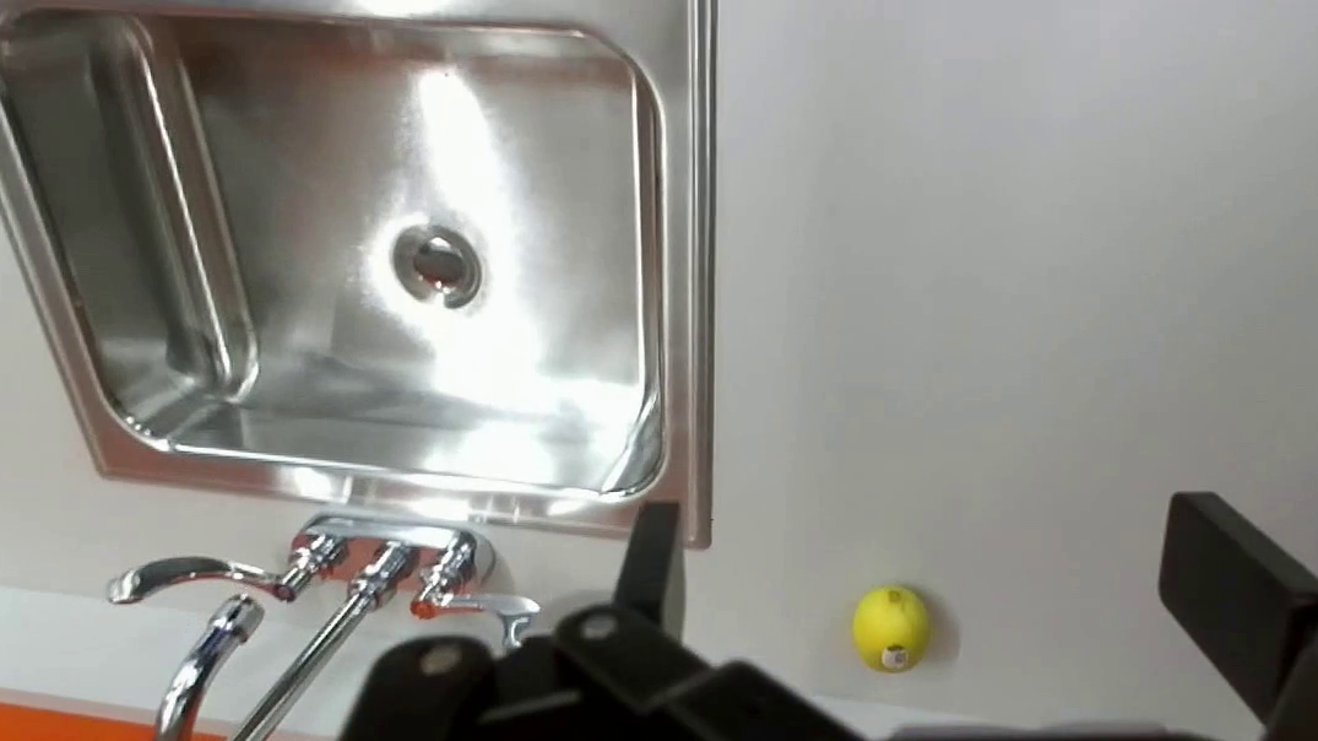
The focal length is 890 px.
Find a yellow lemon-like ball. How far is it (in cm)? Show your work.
Pixel: (890, 627)
Opposite edges: (891, 585), (891, 671)
Apparent span = 671 - 585 = 86 px
Actual span ~ 5.9 cm
Depth = focal length * actual span / apparent span = 890 * 5.9 / 86 = 61.1 cm
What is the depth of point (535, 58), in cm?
57.5
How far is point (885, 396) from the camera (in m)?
0.562
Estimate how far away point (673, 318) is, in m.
0.560
